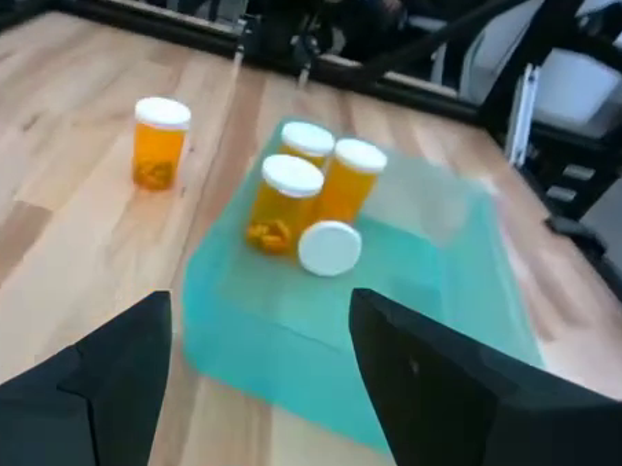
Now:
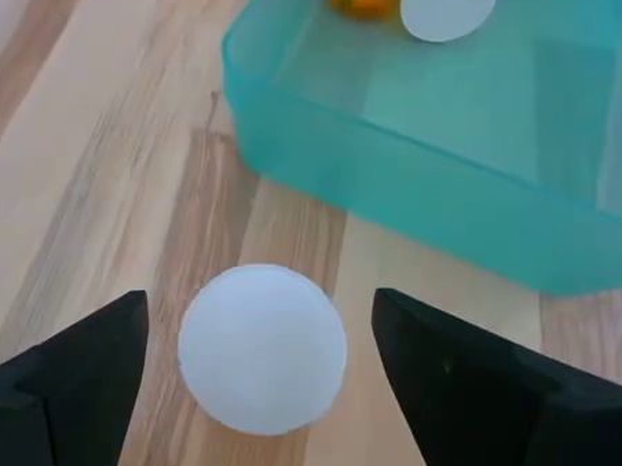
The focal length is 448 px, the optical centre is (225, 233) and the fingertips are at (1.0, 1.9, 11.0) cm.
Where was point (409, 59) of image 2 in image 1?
[306, 286]
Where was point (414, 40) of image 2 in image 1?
[309, 273]
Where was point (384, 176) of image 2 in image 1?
[303, 371]
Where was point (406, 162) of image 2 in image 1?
[319, 359]
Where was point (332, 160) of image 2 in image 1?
[263, 358]
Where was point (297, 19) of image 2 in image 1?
[227, 254]
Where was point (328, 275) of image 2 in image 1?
[262, 465]
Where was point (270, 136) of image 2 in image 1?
[215, 338]
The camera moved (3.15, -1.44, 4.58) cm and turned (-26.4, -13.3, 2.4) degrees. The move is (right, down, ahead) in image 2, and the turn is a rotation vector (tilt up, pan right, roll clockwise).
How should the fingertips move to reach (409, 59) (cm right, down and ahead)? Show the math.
Match in image 1: (306, 286)
Lens distortion: small, but there's too little parallax to triangulate reliably
Depth ≈ 25.7 cm
Right of the camera ≈ 10.7 cm
Down from the camera ≈ -10.1 cm
Offset = (right, down, depth) - fingertips = (10.7, -10.1, 25.7) - (1.0, 1.9, 11.0) = (9.7, -12.0, 14.7) cm
Would closing now pinch that exact spot? no
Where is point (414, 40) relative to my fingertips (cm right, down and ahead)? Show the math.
Match in image 1: (309, 273)
Lens distortion: small, but there's too little parallax to triangulate reliably
Depth ≈ 26.3 cm
Right of the camera ≈ 11.3 cm
Down from the camera ≈ -11.5 cm
Offset = (right, down, depth) - fingertips = (11.3, -11.5, 26.3) - (1.0, 1.9, 11.0) = (10.3, -13.4, 15.3) cm
Would closing now pinch that exact spot? no
